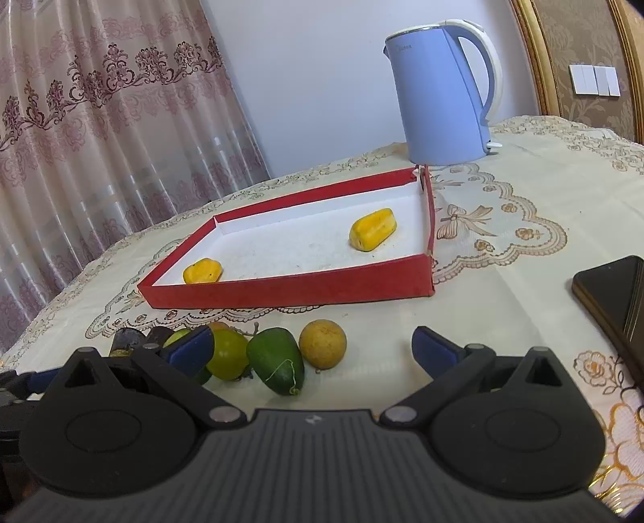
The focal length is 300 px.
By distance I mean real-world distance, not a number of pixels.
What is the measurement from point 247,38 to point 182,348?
4.646 ft

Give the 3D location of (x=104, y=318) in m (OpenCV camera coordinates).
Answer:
(-0.295, 0.091, 0.346)

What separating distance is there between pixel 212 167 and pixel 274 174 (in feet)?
1.047

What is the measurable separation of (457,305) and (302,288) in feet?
0.363

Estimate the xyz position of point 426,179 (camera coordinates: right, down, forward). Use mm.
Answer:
(121, -80, 297)

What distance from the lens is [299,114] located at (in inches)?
47.17

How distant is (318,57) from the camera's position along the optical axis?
3.296 feet

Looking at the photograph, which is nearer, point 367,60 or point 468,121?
point 468,121

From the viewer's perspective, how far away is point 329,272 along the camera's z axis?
204mm

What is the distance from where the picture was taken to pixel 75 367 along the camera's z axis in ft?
0.208

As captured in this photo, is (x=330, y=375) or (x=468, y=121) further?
(x=468, y=121)

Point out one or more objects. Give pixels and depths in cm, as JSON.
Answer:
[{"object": "shallow red cardboard tray", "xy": [289, 288], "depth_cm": 22.4}, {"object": "green avocado-shaped fruit", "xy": [276, 361], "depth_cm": 15.7}, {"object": "worktop", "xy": [503, 305], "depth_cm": 16.1}]

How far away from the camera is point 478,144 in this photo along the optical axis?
39.8cm

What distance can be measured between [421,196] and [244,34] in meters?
1.256

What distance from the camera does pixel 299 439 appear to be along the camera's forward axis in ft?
0.162

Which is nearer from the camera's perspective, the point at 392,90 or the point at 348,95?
the point at 392,90

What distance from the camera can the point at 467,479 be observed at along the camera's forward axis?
3.5 cm

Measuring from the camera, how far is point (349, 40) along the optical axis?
910 mm
